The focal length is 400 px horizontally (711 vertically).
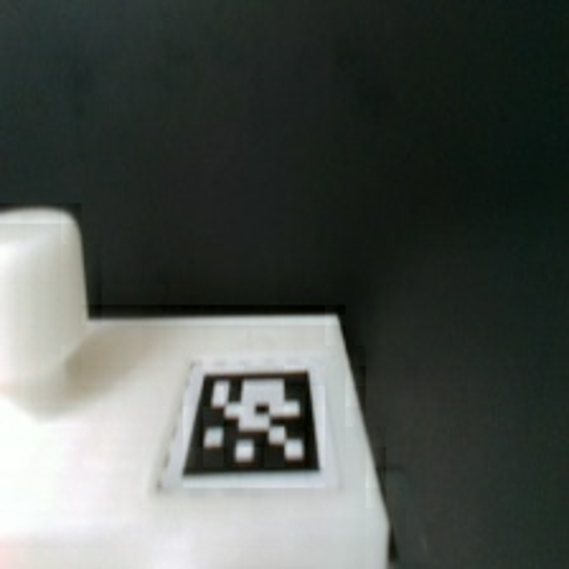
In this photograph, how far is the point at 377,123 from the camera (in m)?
0.09

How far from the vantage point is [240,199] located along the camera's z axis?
0.311 feet

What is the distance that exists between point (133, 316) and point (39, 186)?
2.7 centimetres

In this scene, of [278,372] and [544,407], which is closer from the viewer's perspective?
[278,372]

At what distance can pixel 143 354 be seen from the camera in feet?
0.26

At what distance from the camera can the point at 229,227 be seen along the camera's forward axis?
0.10 meters

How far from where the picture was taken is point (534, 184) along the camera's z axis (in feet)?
0.31

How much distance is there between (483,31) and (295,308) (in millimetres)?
55

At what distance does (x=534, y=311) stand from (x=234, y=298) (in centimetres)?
7.4

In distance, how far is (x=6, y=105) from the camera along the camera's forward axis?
9.2 cm

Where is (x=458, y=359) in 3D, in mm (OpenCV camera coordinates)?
(43, 11, 101)

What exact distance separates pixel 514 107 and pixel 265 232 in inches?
2.32

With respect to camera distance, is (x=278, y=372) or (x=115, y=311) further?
(x=115, y=311)

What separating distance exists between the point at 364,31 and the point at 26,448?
0.255 ft

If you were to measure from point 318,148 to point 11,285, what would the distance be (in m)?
0.06

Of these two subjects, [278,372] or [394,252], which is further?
[394,252]

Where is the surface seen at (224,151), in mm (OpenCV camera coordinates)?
(-15, -17, 93)

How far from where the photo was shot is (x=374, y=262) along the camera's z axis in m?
0.10

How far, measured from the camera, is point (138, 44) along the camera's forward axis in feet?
0.29

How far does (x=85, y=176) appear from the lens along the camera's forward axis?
9.4cm

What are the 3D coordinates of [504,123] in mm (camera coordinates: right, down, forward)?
(49, -20, 92)
